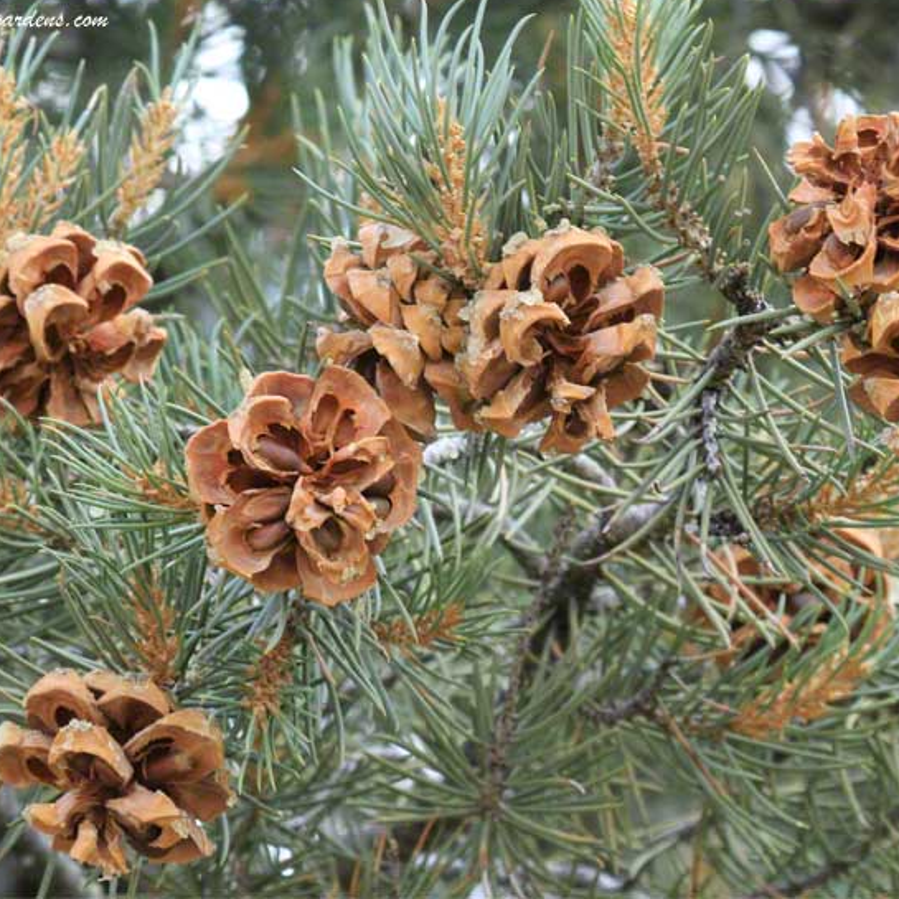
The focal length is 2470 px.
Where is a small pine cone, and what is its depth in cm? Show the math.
Pixel: (116, 769)
Opposite edges: (4, 723), (213, 818)
Apparent size = √((213 - 4)² + (818 - 723)²) = 230 px
Physical size ≈ 6.4 cm
Depth = focal length × physical size / apparent size = 2470 × 6.4 / 230 = 68.7 cm
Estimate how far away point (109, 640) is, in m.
0.71
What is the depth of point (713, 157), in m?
0.71
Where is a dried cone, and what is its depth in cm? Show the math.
Pixel: (305, 484)
Opposite edges: (248, 579), (365, 381)
Apparent size = √((365 - 248)² + (579 - 381)²) = 230 px
Physical size ≈ 6.2 cm
Depth = focal length × physical size / apparent size = 2470 × 6.2 / 230 = 66.6 cm
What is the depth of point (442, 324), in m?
0.69
